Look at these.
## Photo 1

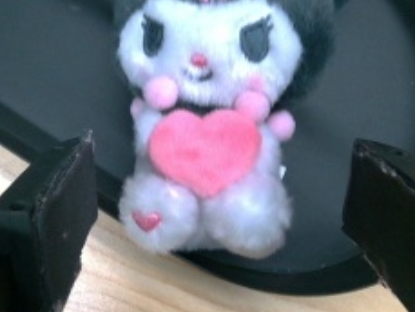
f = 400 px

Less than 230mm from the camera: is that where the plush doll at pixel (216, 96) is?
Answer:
yes
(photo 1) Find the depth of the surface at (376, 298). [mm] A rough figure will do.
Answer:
166
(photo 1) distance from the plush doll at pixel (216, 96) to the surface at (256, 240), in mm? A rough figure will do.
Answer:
42
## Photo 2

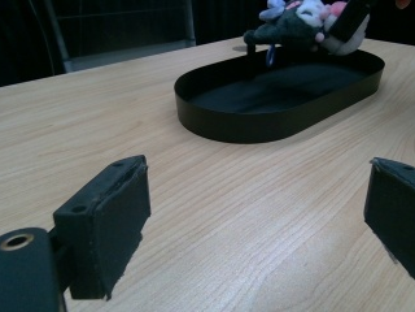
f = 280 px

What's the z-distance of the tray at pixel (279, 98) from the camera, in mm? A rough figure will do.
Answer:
333
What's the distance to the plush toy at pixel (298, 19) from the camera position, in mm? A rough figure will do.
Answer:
291
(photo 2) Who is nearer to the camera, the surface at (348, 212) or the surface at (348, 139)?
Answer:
surface at (348, 212)
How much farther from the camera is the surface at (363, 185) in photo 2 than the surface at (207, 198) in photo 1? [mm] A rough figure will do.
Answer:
92
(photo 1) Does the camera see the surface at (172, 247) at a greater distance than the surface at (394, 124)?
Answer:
no
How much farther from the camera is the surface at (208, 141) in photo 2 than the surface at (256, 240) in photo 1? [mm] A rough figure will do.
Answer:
163
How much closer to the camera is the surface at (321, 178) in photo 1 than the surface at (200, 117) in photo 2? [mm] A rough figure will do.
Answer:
100
